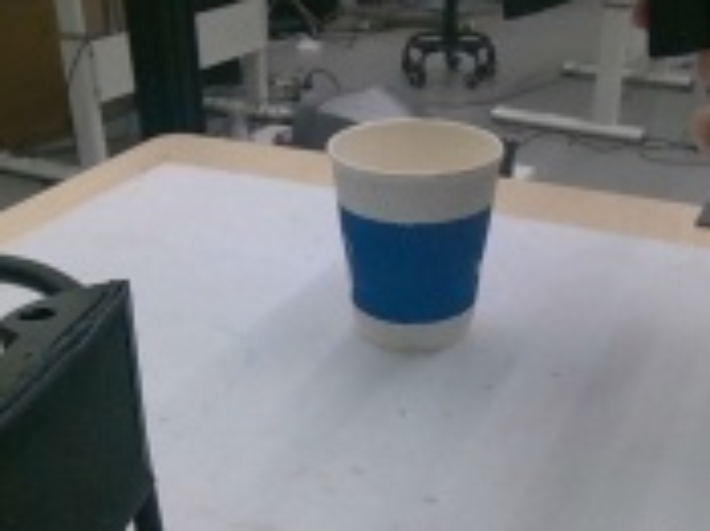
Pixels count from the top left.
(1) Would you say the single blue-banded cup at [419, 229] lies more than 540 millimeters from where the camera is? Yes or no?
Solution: No
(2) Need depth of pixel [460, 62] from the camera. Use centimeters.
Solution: 349.8 centimeters
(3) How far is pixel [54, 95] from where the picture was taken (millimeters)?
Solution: 2553 millimeters
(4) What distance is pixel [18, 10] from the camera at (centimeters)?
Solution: 241.8 centimeters
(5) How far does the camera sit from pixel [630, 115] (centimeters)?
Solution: 295.5 centimeters
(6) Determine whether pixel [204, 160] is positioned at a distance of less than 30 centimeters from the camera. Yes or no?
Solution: No
